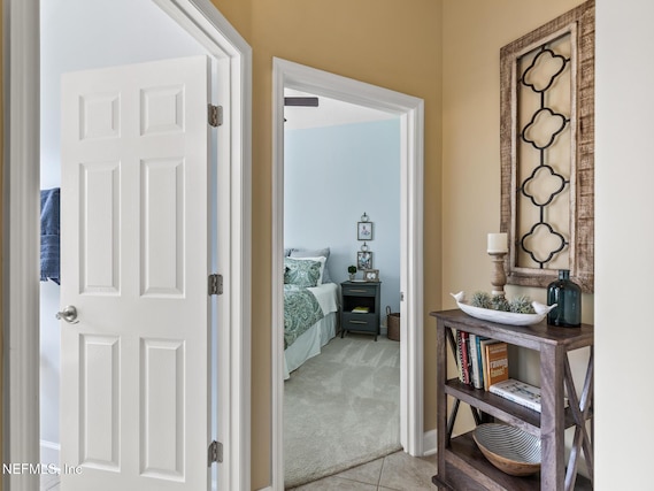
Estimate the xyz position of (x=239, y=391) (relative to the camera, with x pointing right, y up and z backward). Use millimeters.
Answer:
(-383, -639, -1481)

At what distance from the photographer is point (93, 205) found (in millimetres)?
1572

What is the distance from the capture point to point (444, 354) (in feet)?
5.39

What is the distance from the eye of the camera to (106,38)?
180 centimetres

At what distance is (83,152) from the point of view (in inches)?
62.5

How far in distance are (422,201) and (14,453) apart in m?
1.94

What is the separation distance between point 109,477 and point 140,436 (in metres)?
0.26

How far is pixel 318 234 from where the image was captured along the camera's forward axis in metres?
5.31

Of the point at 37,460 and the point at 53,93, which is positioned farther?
the point at 53,93

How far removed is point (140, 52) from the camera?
1.73 meters

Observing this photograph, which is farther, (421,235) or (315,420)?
(315,420)

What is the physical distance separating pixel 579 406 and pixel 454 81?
70.8 inches

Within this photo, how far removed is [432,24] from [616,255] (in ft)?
6.85

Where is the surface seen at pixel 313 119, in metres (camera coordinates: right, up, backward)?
(-0.20, 1.84, -4.94)

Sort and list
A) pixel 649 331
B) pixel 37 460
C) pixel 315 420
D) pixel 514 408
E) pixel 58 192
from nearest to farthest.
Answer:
pixel 649 331 < pixel 37 460 < pixel 514 408 < pixel 58 192 < pixel 315 420

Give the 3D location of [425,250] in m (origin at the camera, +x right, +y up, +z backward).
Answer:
(0.61, -0.03, -2.10)

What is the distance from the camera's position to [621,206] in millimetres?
556

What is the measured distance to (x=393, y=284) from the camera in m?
4.88

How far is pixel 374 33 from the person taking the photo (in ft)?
6.34

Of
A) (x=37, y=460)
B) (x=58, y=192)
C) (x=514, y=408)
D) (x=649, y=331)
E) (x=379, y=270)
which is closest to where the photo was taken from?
(x=649, y=331)

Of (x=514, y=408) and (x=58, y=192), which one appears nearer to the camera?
(x=514, y=408)

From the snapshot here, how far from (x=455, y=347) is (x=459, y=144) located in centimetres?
118

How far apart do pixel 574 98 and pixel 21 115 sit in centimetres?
189
